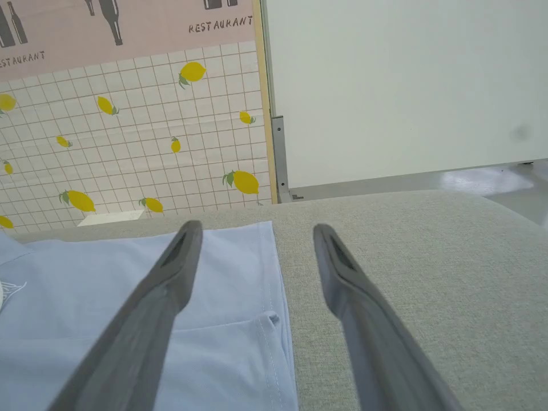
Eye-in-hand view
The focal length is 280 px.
The camera's distance to the white board at (423, 86) comes out to one thousand six millimetres.
The camera's distance to the surface at (518, 394) comes out to one hundred ninety-one millimetres.
The camera's distance to the surface at (186, 145) comes out to eight hundred sixty-four millimetres.
The camera's distance to the surface at (441, 133) comes out to one thousand ninety millimetres.
The camera's distance to the surface at (176, 42) comes out to seven hundred thirty-four millimetres.
The camera's distance to the surface at (222, 232) comes out to three hundred seventy-two millimetres.
As the crow flies, the surface at (186, 145) to the white board at (423, 86) is eight hundred twenty-two millimetres.
The depth of the surface at (536, 54) is nine hundred eighty-two millimetres.
